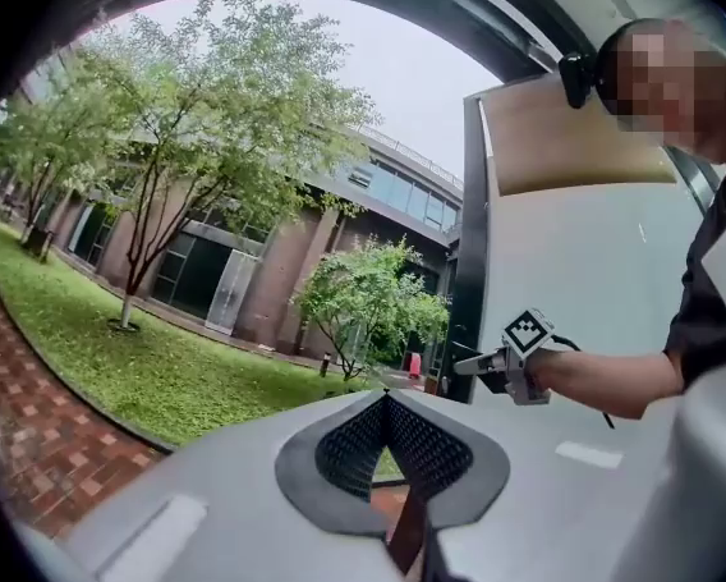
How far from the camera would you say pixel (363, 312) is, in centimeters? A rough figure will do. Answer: 274 centimeters
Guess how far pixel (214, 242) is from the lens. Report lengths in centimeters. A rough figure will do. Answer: 484 centimeters
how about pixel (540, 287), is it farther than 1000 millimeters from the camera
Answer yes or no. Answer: no
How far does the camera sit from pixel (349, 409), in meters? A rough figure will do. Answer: 0.08 meters
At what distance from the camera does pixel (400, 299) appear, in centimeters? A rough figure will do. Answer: 282 centimeters
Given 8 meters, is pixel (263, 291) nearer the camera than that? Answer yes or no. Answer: yes
